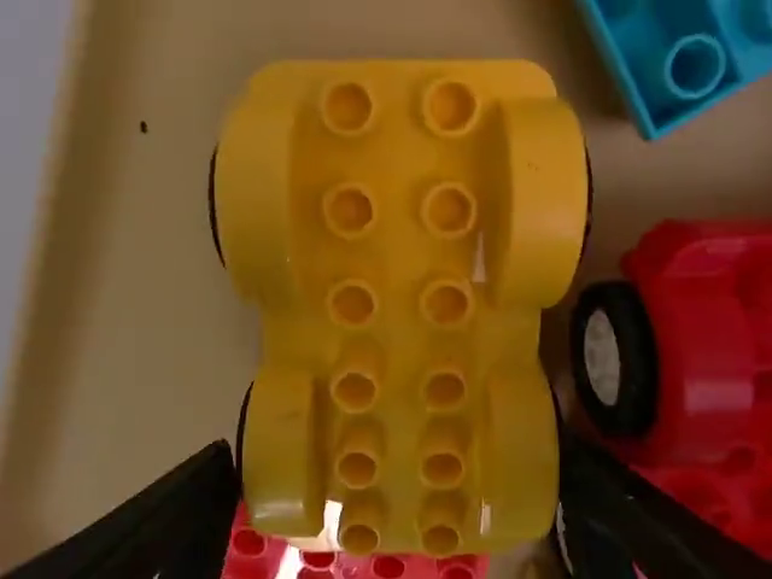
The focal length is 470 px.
Is the tan rectangular tray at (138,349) leftwards compared to the claw? True or false?
Answer:
true
Along the direction of approach, how far does the tan rectangular tray lie ahead of the tips? Write numbers in words.
Answer:
one inch
Compute the up-down displacement of the yellow curved block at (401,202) from the gripper's pointing axis in the gripper frame. Write numbers in words.
Answer:
two inches up
